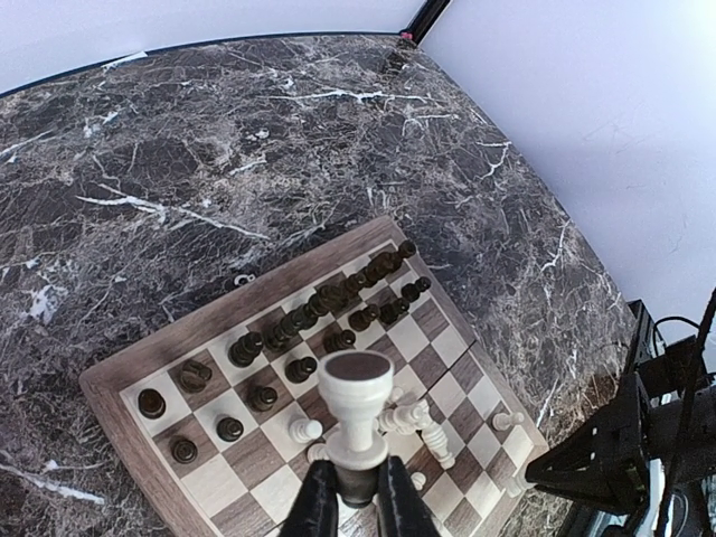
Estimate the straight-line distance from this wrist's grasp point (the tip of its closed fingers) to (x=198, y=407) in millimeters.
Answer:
155

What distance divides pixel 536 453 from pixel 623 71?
61.8cm

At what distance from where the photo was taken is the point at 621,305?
0.563 meters

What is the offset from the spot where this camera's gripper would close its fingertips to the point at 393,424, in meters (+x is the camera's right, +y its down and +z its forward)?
(0.028, 0.053, 0.158)

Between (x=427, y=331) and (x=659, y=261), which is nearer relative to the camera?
(x=427, y=331)

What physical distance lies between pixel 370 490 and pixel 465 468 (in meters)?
0.234

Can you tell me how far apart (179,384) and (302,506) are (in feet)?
0.567

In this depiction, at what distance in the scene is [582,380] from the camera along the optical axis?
42.3 centimetres

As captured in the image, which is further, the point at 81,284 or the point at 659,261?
the point at 659,261

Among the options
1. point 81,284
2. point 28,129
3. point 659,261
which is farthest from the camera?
point 659,261

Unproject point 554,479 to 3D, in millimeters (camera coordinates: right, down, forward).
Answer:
(143, 145, 213)

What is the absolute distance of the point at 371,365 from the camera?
8.1 centimetres

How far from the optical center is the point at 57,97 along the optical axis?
0.925 feet

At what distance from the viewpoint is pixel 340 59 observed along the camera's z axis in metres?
0.507

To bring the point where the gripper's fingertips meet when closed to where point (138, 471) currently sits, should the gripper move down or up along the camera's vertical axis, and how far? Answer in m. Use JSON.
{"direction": "down", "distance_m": 0.062}

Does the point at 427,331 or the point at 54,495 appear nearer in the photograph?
the point at 54,495

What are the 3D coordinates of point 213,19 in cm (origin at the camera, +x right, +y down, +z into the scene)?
(-17.7, -32.8, 40.8)

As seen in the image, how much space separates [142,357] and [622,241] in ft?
2.533

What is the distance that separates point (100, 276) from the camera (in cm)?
24.2

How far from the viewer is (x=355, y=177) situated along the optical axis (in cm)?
40.1

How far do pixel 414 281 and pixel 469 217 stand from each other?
0.172 m

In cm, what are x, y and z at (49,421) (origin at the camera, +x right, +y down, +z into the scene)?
(-19.5, 9.9, 18.4)

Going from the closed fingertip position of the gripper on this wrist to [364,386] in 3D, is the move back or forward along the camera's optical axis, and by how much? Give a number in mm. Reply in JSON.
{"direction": "back", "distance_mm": 18}

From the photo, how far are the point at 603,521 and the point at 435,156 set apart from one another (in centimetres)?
52.9

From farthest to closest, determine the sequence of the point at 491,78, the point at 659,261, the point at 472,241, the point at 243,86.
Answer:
the point at 491,78 > the point at 659,261 > the point at 472,241 > the point at 243,86

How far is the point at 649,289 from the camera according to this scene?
597 millimetres

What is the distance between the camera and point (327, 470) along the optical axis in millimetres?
83
